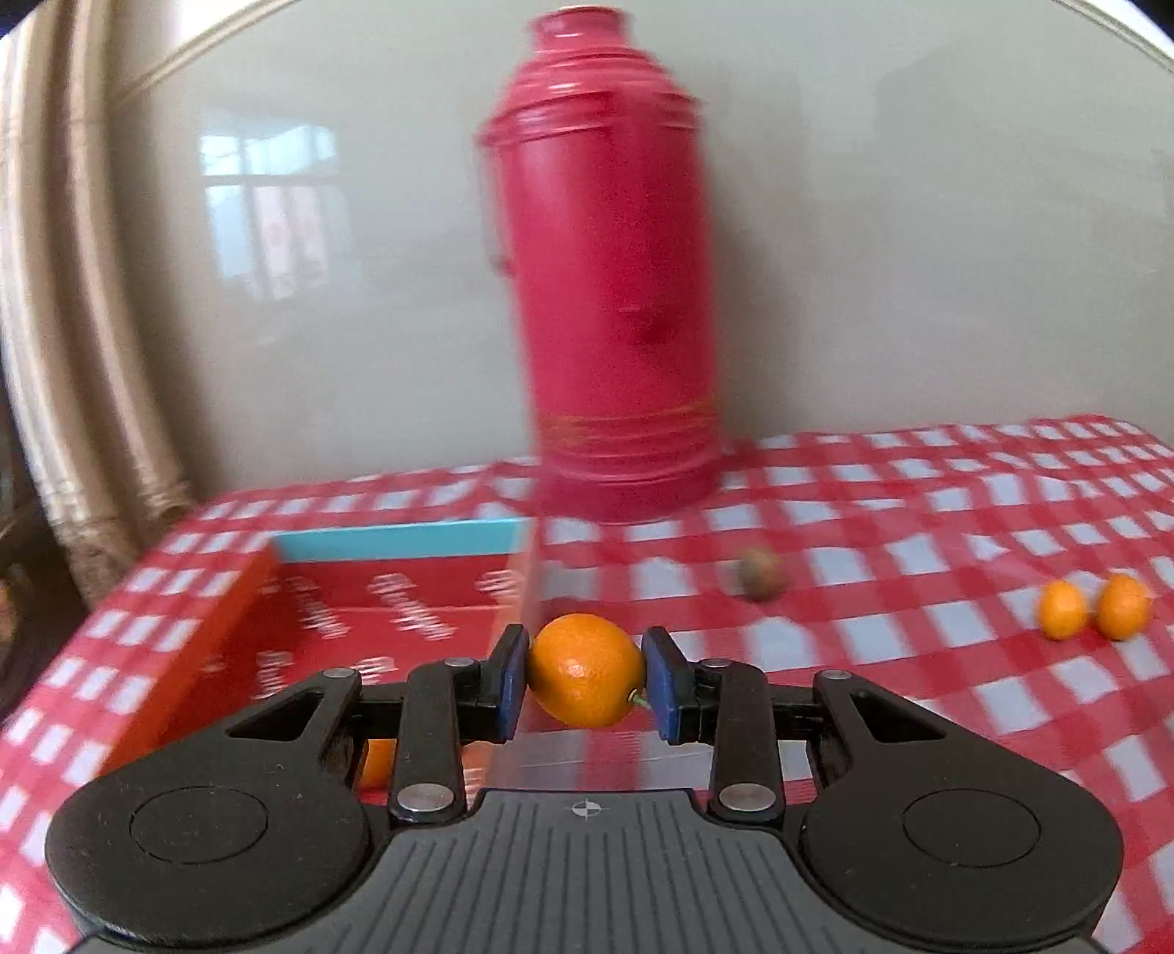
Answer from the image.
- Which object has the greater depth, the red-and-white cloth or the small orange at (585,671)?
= red-and-white cloth
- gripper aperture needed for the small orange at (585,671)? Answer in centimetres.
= 2.9
